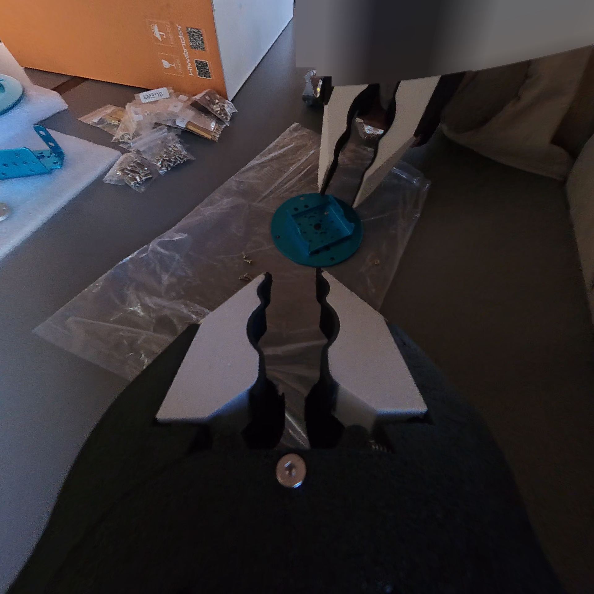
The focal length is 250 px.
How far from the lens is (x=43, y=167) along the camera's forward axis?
0.726 feet

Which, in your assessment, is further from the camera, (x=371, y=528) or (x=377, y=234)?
(x=377, y=234)

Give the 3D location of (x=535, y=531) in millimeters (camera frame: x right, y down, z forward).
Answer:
(125, 123, 131)

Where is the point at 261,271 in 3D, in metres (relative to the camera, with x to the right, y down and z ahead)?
(-0.028, -0.020, 0.197)

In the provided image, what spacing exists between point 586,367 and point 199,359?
9.97 inches

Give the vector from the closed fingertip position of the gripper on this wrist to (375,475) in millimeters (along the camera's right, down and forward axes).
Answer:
(15, 49, -104)

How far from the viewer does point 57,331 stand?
0.531 feet

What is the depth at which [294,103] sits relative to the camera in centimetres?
31.8

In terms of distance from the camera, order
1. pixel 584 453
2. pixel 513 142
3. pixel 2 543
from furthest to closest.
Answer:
pixel 513 142 → pixel 584 453 → pixel 2 543

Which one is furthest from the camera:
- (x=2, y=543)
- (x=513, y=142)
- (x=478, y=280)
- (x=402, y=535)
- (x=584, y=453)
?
(x=513, y=142)

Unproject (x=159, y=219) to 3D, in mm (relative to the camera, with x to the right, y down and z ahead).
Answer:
(-119, -67, 216)

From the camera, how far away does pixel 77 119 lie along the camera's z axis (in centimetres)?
27.8

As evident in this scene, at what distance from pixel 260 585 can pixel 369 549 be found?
18mm

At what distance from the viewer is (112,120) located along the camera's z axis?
0.899ft

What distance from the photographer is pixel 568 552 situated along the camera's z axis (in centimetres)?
12.7

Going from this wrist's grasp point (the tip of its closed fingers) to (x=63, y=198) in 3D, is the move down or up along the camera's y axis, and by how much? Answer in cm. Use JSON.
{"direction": "up", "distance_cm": 7.2}

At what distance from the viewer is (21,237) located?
0.646 feet

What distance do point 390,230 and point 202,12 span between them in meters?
0.276

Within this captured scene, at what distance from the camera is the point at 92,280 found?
0.603 ft

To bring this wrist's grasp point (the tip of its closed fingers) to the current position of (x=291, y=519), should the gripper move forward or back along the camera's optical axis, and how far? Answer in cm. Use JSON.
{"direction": "back", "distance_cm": 10.9}

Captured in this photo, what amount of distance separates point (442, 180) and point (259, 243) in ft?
0.678

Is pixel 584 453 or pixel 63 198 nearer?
pixel 584 453

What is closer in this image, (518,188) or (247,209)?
(247,209)

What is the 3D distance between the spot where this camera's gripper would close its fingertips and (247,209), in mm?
108

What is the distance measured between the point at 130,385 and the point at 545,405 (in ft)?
0.756

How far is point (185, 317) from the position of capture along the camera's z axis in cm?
17.4

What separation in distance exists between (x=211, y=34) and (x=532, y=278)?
1.246 ft
